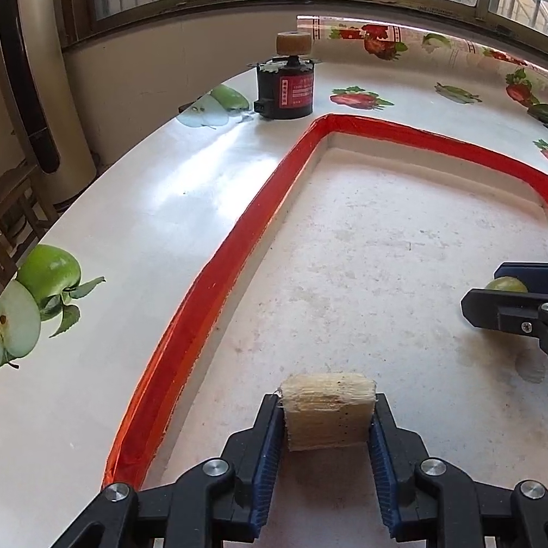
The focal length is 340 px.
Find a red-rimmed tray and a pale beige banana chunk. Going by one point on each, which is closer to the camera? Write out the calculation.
Red-rimmed tray: pixel (231, 255), depth: about 14.8 cm
Pale beige banana chunk: pixel (328, 408), depth: about 10.1 cm
Comparison: 10.1 < 14.8
Closer: pale beige banana chunk
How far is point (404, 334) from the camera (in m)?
0.15
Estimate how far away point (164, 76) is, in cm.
113.0
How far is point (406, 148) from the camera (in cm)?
23.7
